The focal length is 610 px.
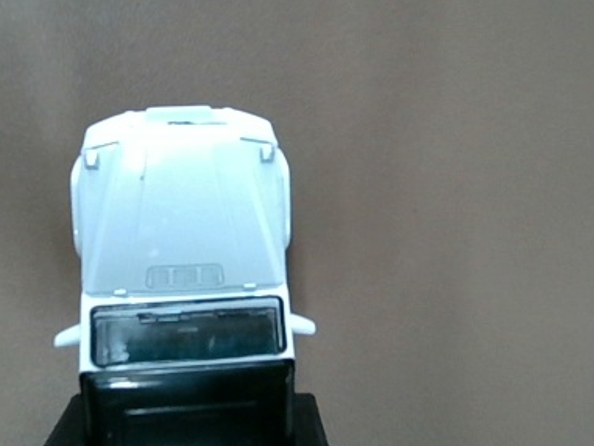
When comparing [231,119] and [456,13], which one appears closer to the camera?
[231,119]

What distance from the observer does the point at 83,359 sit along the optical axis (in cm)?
11.3

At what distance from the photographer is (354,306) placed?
19.1cm

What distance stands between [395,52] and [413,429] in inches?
4.69

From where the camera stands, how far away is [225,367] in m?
0.12

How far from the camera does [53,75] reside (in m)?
0.16

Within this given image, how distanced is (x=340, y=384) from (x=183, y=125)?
0.10 meters

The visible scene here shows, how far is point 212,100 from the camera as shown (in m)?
0.17

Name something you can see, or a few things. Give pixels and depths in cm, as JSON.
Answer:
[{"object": "white jeep toy", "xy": [181, 245], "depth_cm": 12.3}]

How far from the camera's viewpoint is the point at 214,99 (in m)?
0.17

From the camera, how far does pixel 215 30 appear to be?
0.552 feet

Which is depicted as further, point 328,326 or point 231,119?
point 328,326

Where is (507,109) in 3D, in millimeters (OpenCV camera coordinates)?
(64, -35, 191)

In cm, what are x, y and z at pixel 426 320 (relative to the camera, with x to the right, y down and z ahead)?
(4.0, 3.0, 19.7)

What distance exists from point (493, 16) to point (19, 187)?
14.8cm

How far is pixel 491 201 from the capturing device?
195mm

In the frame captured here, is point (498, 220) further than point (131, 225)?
Yes
